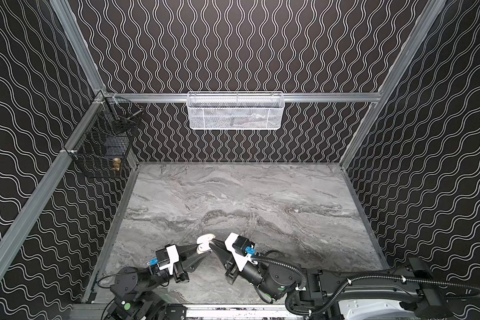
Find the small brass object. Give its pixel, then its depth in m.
(116, 161), 0.834 m
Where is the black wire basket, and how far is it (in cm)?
(108, 131), 101.8 cm
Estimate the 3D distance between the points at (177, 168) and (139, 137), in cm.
24.7
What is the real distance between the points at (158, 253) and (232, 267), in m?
0.177
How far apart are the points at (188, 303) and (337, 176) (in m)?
0.947
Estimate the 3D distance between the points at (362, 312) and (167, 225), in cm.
76.4
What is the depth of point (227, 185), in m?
1.135
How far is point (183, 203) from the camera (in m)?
1.064
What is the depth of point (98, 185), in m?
0.938
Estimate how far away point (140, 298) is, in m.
0.543
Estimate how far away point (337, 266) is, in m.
0.876
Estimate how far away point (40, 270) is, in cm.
64.6
